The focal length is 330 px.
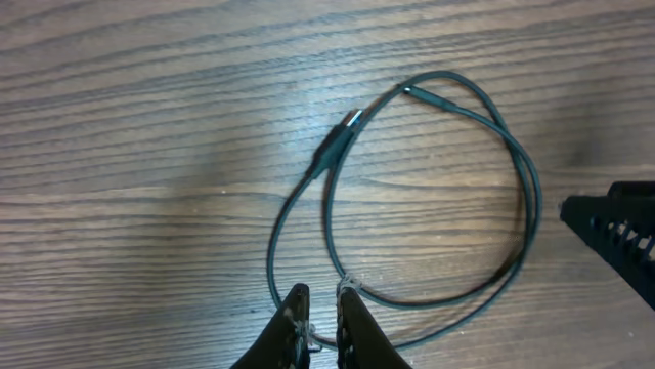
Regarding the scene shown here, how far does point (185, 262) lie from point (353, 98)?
14.3cm

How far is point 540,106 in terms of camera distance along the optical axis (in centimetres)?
23.6

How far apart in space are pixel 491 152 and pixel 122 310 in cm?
25.8

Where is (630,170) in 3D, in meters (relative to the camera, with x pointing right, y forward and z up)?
(0.237, 0.257, 0.011)

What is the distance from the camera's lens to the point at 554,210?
24.7 cm

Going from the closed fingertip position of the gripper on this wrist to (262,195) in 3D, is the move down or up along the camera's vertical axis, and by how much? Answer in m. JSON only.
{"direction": "up", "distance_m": 0.028}

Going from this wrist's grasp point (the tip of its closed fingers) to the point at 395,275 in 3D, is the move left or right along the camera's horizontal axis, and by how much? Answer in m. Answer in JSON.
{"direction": "right", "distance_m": 0.047}

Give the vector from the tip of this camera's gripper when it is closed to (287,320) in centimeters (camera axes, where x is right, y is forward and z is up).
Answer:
(-0.8, -2.4, 0.5)

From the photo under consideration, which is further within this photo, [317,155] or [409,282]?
[409,282]

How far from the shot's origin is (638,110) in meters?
0.253

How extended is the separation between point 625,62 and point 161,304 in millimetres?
365

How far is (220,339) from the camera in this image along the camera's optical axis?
20.8 centimetres

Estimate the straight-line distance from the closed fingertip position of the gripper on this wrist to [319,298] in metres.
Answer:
0.130

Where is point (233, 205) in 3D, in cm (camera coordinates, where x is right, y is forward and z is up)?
(-5.7, 20.1, -1.2)

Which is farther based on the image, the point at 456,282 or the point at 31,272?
the point at 456,282

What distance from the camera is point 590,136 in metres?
0.247

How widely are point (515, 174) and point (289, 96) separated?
0.169 meters

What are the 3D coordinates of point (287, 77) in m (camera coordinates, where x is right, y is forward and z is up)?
(-0.025, 0.200, 0.065)

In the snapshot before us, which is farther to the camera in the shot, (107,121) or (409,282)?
(409,282)

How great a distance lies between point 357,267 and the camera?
0.221m

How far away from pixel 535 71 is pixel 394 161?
0.122 metres

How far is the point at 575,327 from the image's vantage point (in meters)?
0.263

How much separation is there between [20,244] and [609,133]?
395 mm

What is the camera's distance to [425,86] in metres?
0.217

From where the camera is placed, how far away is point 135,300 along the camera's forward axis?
19.6cm
